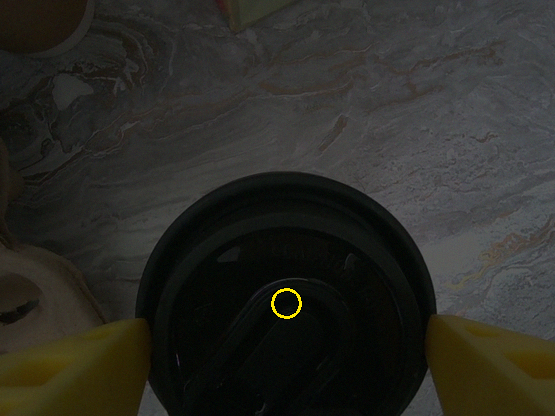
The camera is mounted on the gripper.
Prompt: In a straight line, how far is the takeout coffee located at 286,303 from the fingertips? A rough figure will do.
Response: 1 centimetre.

